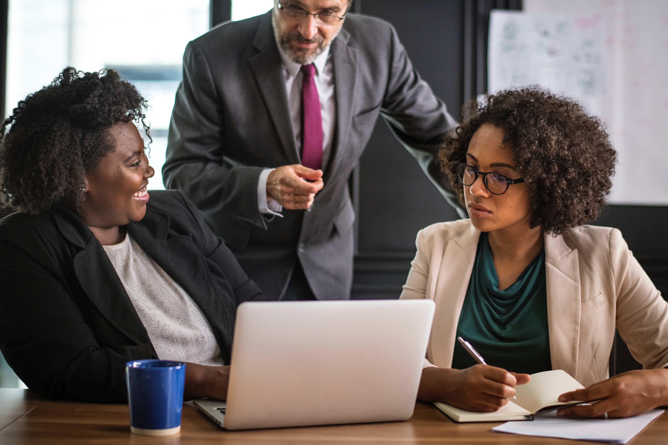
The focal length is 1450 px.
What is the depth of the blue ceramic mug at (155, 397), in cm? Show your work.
Edge pixels: (155, 358), (155, 435)
Actual span ≈ 11.6 cm
Apparent span = 435 − 358 = 77 px
Depth = focal length × actual span / apparent span = 1450 × 11.6 / 77 = 218.4 cm
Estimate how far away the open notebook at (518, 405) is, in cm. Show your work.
Edge pixels: (452, 419), (579, 382)
Actual span ≈ 21.8 cm
Apparent span = √((579 − 452)² + (419 − 382)²) = 132 px
Depth = focal length × actual span / apparent span = 1450 × 21.8 / 132 = 239.5 cm
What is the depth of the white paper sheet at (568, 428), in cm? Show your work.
Edge pixels: (492, 428), (645, 426)
Actual span ≈ 24.2 cm
Apparent span = √((645 − 492)² + (428 − 426)²) = 153 px
Depth = focal length × actual span / apparent span = 1450 × 24.2 / 153 = 229.3 cm
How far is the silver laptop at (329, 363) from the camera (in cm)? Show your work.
Edge pixels: (194, 401), (415, 396)
Actual span ≈ 33.9 cm
Apparent span = √((415 − 194)² + (401 − 396)²) = 221 px
Depth = focal length × actual span / apparent span = 1450 × 33.9 / 221 = 222.4 cm
